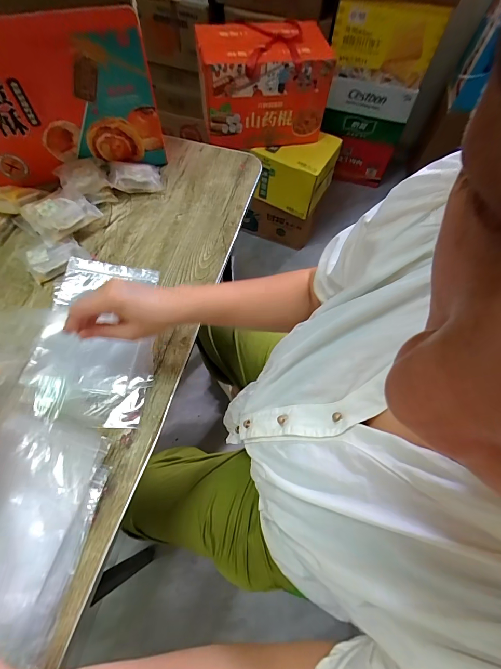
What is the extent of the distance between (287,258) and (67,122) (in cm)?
108.2

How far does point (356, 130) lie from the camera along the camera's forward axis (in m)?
1.412

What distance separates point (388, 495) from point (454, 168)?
24.5 cm

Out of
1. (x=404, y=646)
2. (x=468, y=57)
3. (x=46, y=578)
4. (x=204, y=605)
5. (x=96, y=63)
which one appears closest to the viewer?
(x=404, y=646)

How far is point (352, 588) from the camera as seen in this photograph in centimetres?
21.9

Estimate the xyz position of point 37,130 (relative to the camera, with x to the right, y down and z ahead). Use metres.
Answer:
(-0.382, -0.364, 0.598)

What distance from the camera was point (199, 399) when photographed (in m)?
1.183

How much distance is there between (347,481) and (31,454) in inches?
15.63

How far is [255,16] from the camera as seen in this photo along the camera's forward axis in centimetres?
110.3

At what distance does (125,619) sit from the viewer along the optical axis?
0.899 m

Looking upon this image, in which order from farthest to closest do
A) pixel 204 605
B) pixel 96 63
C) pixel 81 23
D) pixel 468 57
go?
1. pixel 468 57
2. pixel 204 605
3. pixel 96 63
4. pixel 81 23

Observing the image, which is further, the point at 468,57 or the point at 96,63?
the point at 468,57

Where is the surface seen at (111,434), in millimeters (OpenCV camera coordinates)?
(-188, 137, 438)

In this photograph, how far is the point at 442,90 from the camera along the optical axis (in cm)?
131.8

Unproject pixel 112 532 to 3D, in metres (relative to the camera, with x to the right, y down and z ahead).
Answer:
(-0.167, 0.240, 0.389)

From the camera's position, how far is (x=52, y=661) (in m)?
0.330

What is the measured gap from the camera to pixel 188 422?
1158 millimetres

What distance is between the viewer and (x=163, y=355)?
1.625ft

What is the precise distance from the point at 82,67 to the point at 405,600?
0.774 m

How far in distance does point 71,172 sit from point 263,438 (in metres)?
0.613

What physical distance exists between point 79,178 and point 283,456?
62.3cm

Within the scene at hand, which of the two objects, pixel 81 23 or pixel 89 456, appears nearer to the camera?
pixel 89 456

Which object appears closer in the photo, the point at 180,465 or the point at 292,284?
the point at 292,284
